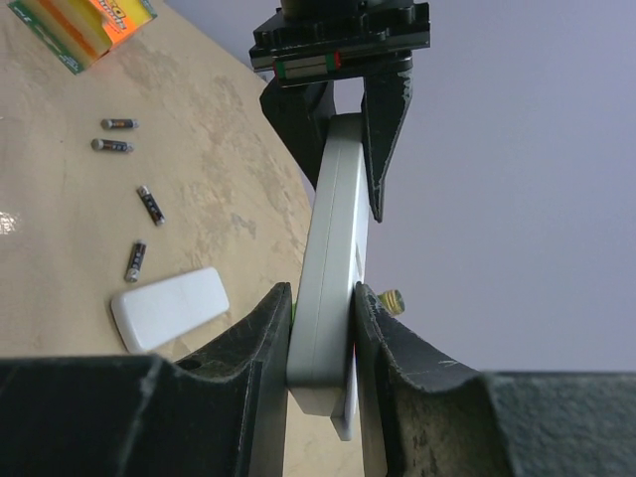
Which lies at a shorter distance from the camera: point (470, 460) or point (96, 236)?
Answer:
point (470, 460)
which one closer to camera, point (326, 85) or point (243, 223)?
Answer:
point (326, 85)
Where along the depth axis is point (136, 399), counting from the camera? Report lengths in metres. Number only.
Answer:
0.032
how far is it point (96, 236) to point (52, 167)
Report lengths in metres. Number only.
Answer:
0.065
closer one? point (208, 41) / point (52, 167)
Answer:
point (52, 167)
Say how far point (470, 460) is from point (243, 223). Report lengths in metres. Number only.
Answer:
0.538
